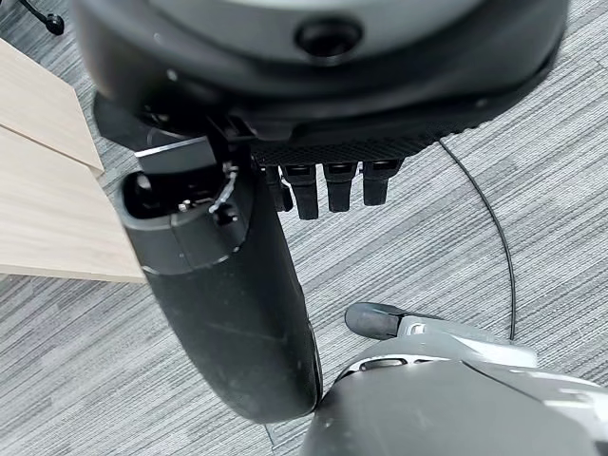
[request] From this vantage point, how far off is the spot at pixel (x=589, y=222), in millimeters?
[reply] about 502 mm
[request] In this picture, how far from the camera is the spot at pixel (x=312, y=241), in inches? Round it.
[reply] about 24 in
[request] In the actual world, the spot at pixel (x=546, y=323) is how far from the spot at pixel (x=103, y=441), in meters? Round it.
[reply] about 0.98 m
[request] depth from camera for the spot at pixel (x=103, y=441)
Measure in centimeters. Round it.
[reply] about 67 cm
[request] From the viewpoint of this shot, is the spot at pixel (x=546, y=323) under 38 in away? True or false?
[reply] true
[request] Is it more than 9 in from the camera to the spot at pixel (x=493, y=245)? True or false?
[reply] true
